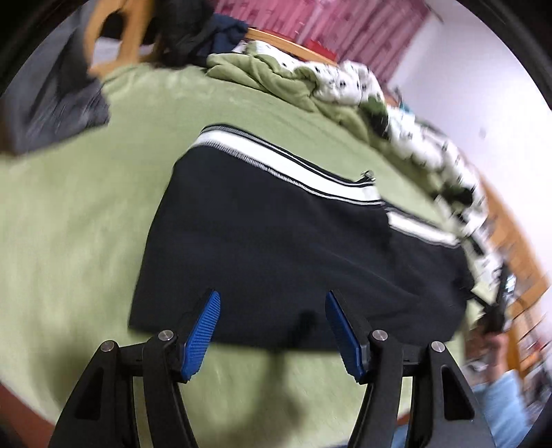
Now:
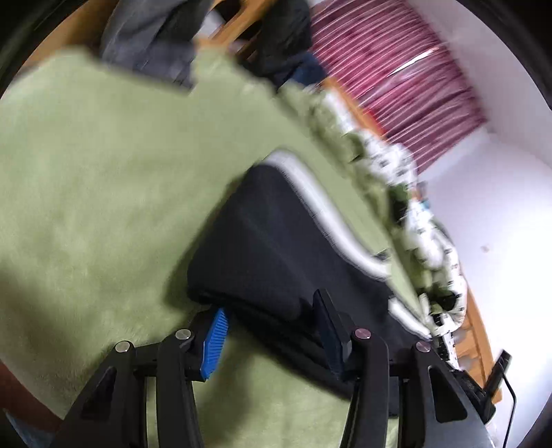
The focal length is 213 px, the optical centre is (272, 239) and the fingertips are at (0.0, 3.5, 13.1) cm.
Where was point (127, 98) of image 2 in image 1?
[52, 170]
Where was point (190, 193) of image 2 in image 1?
[128, 220]
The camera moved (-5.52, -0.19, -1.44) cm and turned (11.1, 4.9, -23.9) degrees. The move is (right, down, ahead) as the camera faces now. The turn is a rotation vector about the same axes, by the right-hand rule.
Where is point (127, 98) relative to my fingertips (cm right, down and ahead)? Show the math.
Same point in image 1: (52, 170)
Lens distortion: too large to triangulate
Depth by eye: about 13.6 cm
Right of the camera: about -14.1 cm
Down from the camera: about -13.7 cm
Offset = (right, down, depth) - fingertips = (-14.1, -13.7, 13.6) - (0.0, 3.5, 13.1) = (-14.1, -17.2, 0.5) cm
Between the fingers? no
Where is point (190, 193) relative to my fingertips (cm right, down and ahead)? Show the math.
Same point in image 1: (128, 220)
Lens distortion: too large to triangulate
Depth by eye: about 14.9 cm
Right of the camera: about -6.2 cm
Down from the camera: about -3.4 cm
Offset = (right, down, depth) - fingertips = (-6.2, -3.4, 14.9) - (0.0, 3.5, 13.1) = (-6.2, -6.9, 1.8) cm
Between the fingers? no
